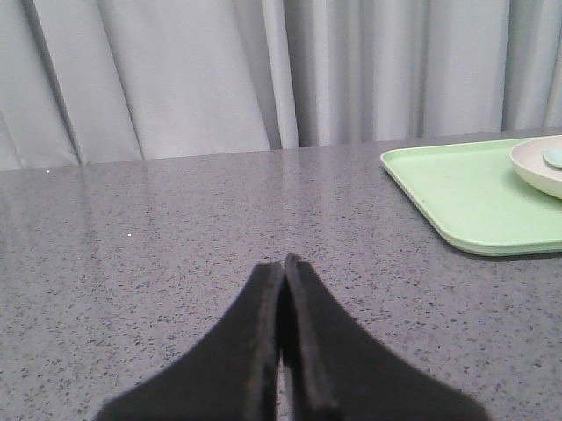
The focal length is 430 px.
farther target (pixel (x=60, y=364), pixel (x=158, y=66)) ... pixel (x=158, y=66)
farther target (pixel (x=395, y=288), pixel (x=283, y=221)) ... pixel (x=283, y=221)
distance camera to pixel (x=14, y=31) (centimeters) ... 57.6
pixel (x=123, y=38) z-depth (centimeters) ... 59.6
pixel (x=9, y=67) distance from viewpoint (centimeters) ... 59.7
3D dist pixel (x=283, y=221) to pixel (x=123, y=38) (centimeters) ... 37.8
